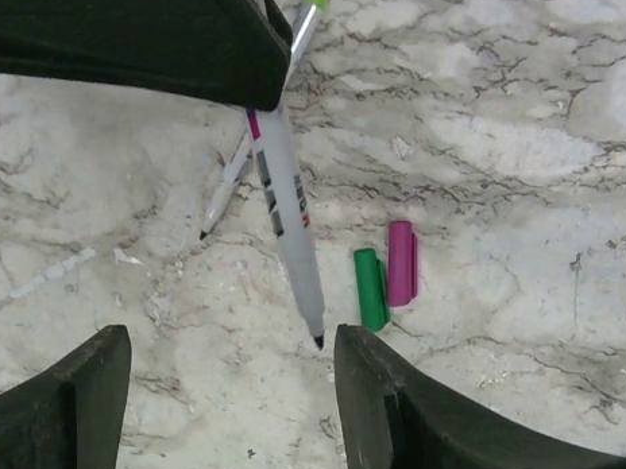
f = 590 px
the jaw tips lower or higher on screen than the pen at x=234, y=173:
Lower.
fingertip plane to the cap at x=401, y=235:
10.9cm.
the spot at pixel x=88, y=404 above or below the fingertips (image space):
Below.
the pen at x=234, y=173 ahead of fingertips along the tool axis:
14.2cm.
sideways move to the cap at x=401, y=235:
7.6cm to the right.
